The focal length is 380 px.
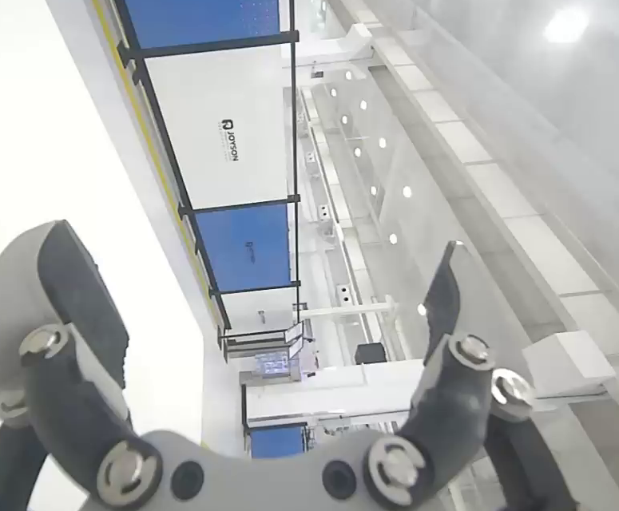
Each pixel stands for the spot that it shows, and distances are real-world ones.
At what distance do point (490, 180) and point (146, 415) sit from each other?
6427 mm

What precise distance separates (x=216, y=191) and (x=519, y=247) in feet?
14.780

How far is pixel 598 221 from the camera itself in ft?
16.881

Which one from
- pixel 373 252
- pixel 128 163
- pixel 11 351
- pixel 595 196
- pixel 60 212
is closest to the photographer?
pixel 11 351

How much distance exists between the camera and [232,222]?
3095mm

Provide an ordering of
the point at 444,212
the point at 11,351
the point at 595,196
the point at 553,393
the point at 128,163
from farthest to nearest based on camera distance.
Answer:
the point at 444,212 > the point at 595,196 > the point at 553,393 > the point at 128,163 > the point at 11,351

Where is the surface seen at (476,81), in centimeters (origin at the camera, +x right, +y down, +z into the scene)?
(287.7, -305.5, 639.3)

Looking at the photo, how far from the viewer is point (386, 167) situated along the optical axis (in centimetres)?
765.2

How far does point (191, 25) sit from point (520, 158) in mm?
5646

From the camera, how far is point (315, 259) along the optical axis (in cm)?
725.3

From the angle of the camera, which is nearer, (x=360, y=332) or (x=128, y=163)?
(x=128, y=163)

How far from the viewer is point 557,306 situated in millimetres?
5034

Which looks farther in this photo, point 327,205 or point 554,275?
point 327,205

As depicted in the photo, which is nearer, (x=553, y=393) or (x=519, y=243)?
(x=553, y=393)

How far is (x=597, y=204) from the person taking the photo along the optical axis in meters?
5.143

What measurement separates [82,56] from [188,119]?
0.848 meters

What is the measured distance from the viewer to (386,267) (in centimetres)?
751.4

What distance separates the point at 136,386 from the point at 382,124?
8001 mm

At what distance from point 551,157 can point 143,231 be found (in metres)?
6.370

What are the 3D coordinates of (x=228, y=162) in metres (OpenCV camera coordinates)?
(-0.627, -0.717, 2.643)

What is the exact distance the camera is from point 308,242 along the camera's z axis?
24.256 ft

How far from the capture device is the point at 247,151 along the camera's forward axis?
2.587 m

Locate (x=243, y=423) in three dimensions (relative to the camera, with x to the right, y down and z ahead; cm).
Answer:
(-84.4, 205.7, 455.0)
